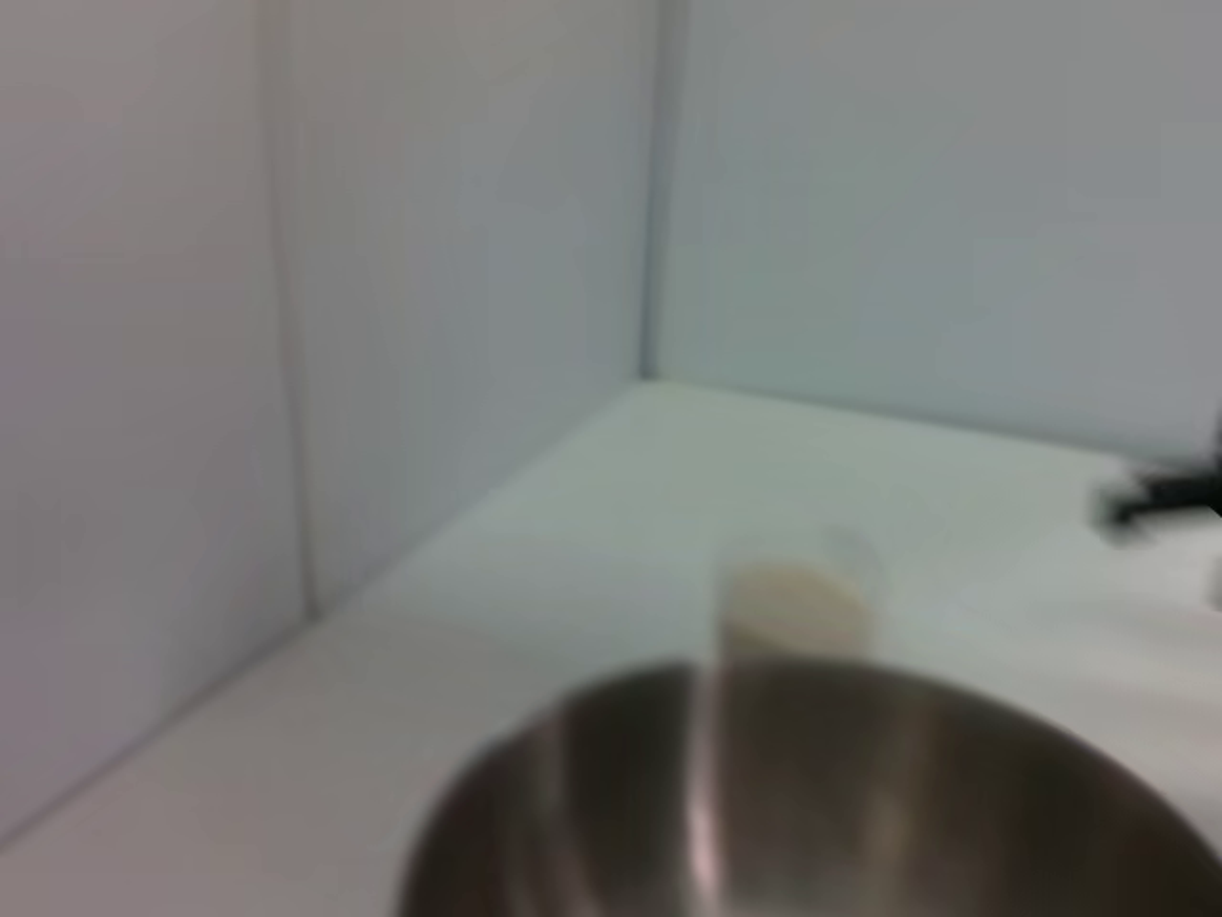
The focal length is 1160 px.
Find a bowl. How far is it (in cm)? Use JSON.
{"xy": [820, 803], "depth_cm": 39.9}
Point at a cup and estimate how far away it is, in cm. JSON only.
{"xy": [793, 608], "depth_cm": 47.8}
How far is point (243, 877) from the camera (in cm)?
42.0
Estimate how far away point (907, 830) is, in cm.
39.0
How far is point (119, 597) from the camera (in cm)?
45.2
